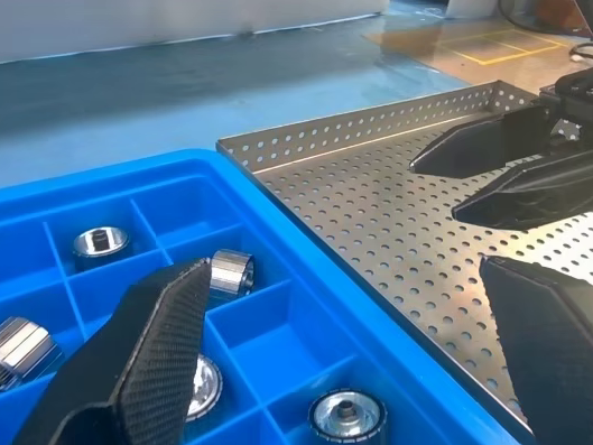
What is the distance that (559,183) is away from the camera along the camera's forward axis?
0.566ft

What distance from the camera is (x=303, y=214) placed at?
14.06 inches

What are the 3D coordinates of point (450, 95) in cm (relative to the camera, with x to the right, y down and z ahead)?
(18.1, -15.0, 52.0)

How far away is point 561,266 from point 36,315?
34.9 centimetres

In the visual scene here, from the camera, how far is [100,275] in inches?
9.30

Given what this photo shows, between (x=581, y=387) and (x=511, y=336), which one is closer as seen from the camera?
(x=581, y=387)

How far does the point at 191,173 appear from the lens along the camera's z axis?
30.5 centimetres

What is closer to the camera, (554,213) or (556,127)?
(554,213)

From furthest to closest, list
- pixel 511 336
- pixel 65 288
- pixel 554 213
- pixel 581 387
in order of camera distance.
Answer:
pixel 65 288
pixel 554 213
pixel 511 336
pixel 581 387

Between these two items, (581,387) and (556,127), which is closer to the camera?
(581,387)

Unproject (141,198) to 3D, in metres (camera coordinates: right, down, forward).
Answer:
(-0.102, -0.015, 0.290)

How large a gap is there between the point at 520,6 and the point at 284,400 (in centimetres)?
122.0

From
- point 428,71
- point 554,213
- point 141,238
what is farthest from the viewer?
point 428,71

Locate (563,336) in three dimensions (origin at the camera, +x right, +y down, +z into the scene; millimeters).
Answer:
(45, 19, 73)

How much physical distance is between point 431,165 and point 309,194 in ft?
0.546

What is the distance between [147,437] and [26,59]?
657 millimetres

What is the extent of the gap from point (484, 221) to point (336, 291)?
2.89 inches

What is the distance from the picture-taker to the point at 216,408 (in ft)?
0.633

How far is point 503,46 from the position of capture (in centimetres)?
86.0

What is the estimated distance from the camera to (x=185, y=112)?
0.498 metres

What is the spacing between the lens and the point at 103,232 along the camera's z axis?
0.269 metres

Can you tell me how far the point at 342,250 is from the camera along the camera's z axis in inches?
12.90

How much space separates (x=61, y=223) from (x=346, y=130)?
0.282 m
